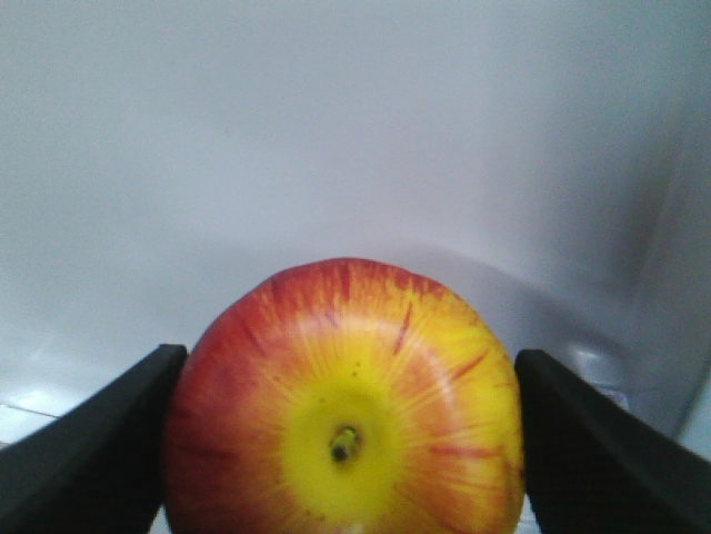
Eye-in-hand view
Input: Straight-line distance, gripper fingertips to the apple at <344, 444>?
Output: About 27 mm from the apple at <344, 444>.
